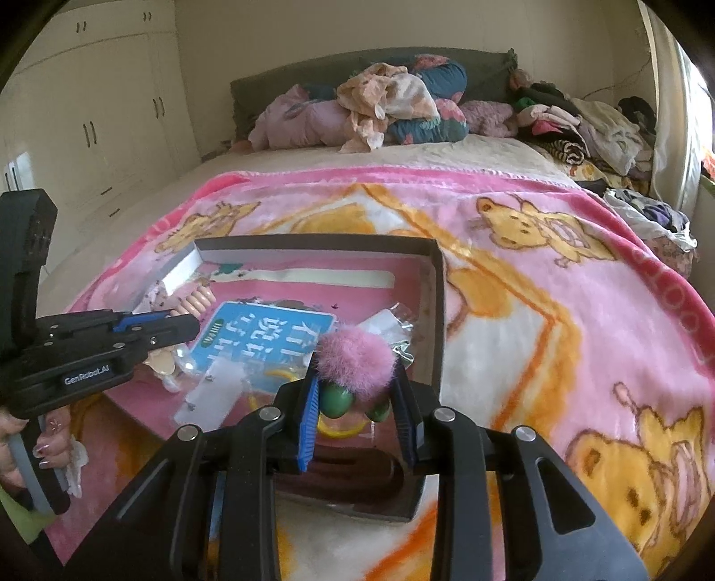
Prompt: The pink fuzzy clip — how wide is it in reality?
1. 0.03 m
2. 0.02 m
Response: 1. 0.03 m

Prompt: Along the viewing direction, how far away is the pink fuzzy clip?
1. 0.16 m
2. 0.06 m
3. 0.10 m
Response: 3. 0.10 m

